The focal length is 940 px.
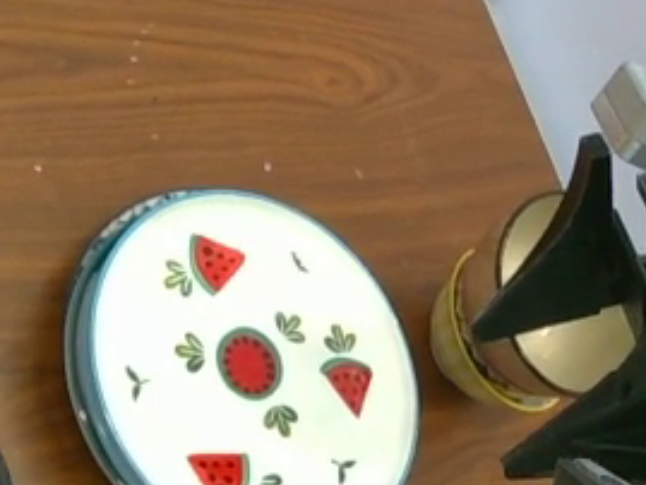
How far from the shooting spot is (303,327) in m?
0.540

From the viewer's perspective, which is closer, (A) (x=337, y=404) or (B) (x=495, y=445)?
(A) (x=337, y=404)

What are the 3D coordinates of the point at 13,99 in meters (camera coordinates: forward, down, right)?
(0.534, -0.079, -0.174)

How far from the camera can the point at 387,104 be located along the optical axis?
29.76 inches

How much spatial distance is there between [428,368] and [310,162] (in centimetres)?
16.8

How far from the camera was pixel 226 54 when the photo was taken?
26.03 inches

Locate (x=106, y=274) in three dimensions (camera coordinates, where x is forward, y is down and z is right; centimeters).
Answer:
(46.5, 1.7, -10.7)

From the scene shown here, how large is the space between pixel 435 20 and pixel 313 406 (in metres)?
0.455

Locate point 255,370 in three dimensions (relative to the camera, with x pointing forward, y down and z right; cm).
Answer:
(50.6, 7.0, -3.7)

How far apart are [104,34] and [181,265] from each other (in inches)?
7.01

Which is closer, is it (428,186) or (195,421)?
(195,421)

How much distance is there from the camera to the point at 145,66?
60.8cm

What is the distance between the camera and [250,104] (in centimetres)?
65.4

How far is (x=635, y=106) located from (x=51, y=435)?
0.311 m

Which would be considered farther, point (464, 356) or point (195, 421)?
point (464, 356)

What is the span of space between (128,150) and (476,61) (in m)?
0.410

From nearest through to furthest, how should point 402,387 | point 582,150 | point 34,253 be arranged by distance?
point 582,150 → point 34,253 → point 402,387

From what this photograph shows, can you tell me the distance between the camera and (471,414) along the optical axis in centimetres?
66.5

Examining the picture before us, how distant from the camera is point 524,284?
473 millimetres

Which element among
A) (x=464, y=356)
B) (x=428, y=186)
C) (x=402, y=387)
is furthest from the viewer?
(x=428, y=186)

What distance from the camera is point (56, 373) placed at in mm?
479

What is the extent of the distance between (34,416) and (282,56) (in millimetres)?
343

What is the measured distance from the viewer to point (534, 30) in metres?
0.960
